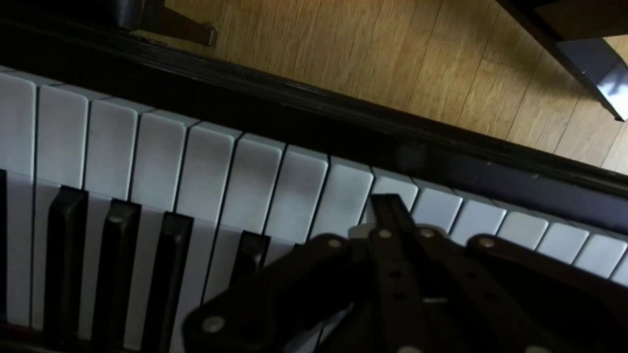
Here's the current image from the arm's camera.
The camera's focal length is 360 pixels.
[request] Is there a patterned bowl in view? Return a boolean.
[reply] False
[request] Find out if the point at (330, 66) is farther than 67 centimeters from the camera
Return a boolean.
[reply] True
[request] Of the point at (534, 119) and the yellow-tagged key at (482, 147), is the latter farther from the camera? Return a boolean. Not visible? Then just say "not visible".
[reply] not visible
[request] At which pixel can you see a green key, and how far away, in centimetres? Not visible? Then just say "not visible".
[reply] not visible
